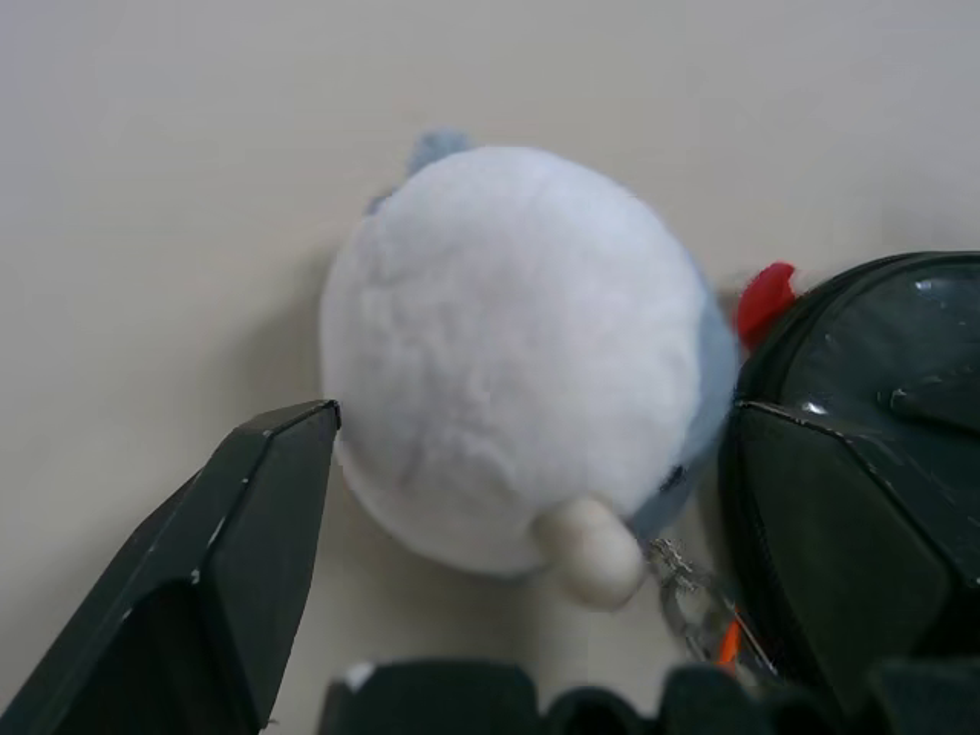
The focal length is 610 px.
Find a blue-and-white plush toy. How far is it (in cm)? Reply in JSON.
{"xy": [529, 348], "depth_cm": 8.9}
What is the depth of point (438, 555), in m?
0.10
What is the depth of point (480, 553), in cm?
9.8
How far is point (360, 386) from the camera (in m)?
0.10
